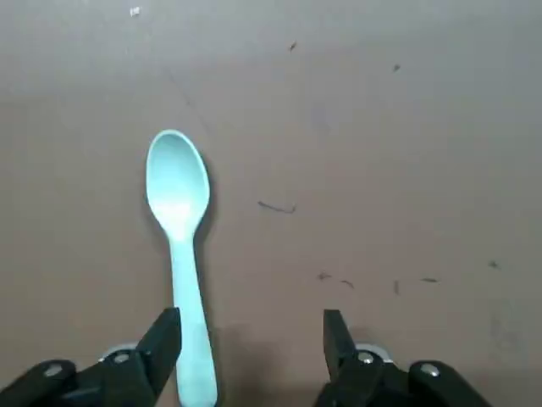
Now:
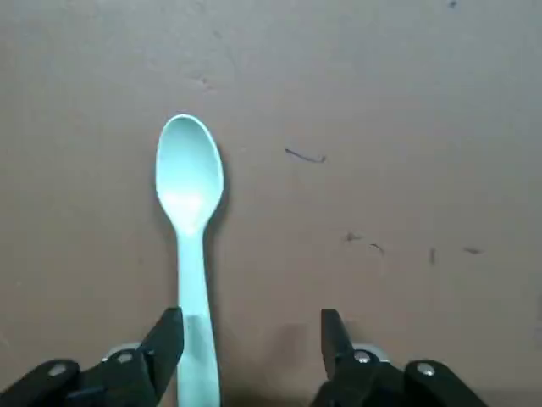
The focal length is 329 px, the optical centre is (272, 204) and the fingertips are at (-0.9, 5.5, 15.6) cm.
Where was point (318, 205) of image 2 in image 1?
[292, 249]
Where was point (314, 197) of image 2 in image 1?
[287, 242]
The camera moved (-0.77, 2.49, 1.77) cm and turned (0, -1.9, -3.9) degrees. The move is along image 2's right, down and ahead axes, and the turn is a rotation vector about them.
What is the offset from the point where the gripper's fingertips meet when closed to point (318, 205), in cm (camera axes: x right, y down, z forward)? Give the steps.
Match in image 1: (292, 249)
Lens distortion: small
Corrected for the turn = (292, 249) rotated by (0, 1.9, 3.9) degrees = (300, 251)
Disparity in y = 251 - 205 = 46 px
Pixels from centre = 251 - 204 = 47 px
Depth = (focal length × move down - pixels from centre × move ahead) / disparity = (329 × 2.49 - 47 × 1.77) / 46 = (819.21 - 83.19) / 46 = 736.02 / 46 = 16.0 cm
Right of the camera = (x - centre x) × depth / focal length = (318 - 272) × 16.0 / 329 = 2.2 cm
Down from the camera = (y - centre y) × depth / focal length = (205 - 204) × 16.0 / 329 = 0.0 cm
Offset = (right, down, depth) - fingertips = (2.2, 0.0, 16.0) - (-0.9, 5.5, 15.6) = (3.1, -5.5, 0.4) cm
If I closed now, would that point be between the fingertips? no
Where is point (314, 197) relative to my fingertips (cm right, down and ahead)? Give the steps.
Match in image 1: (287, 242)
Lens distortion: small
Corrected for the turn = (287, 242) rotated by (0, 1.9, 3.9) degrees = (295, 243)
Disparity in y = 243 - 197 = 46 px
Pixels from centre = 243 - 204 = 39 px
Depth = (focal length × move down - pixels from centre × move ahead) / disparity = (329 × 2.49 - 39 × 1.77) / 46 = (819.21 - 69.03) / 46 = 750.18 / 46 = 16.3 cm
Right of the camera = (x - centre x) × depth / focal length = (314 - 272) × 16.3 / 329 = 2.1 cm
Down from the camera = (y - centre y) × depth / focal length = (197 - 204) × 16.3 / 329 = -0.3 cm
Offset = (right, down, depth) - fingertips = (2.1, -0.3, 16.3) - (-0.9, 5.5, 15.6) = (3.0, -5.8, 0.7) cm
If I closed now, would that point be between the fingertips? no
